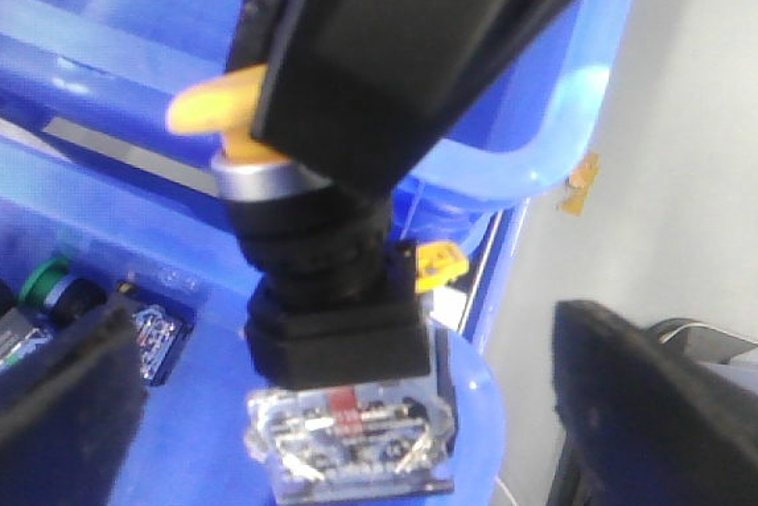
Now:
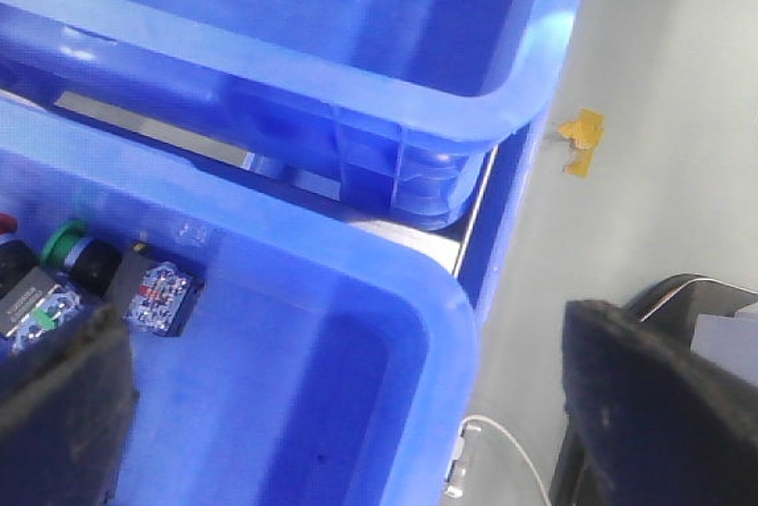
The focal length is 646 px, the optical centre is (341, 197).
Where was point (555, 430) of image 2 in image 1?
[544, 474]
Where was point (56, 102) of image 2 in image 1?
[43, 128]
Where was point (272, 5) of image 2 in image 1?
hidden
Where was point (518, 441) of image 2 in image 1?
[506, 485]
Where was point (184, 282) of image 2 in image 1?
[172, 327]
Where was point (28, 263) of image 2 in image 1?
[5, 304]
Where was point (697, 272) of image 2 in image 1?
[692, 317]
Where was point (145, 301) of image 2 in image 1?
hidden
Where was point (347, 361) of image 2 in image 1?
hidden
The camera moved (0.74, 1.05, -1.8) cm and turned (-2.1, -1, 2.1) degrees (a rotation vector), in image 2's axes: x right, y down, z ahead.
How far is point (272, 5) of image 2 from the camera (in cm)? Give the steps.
Match in image 1: hidden, so can't triangulate
Depth ~ 40.4 cm
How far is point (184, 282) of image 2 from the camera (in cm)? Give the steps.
Match in image 1: (172, 327)
Lens distortion: small
Corrected for the turn = (172, 327) rotated by (2.1, 1, -2.1) degrees = (189, 308)
Parallax in y = 308 - 282 = 26 px
Pixels from centre = 308 - 197 = 111 px
Depth = (focal length * move down - pixels from centre * move ahead) / parallax = (646 * 1.05 - 111 * (-1.8)) / 26 = (678.3 - (-199.8)) / 26 = 878.1 / 26 = 33.8 cm
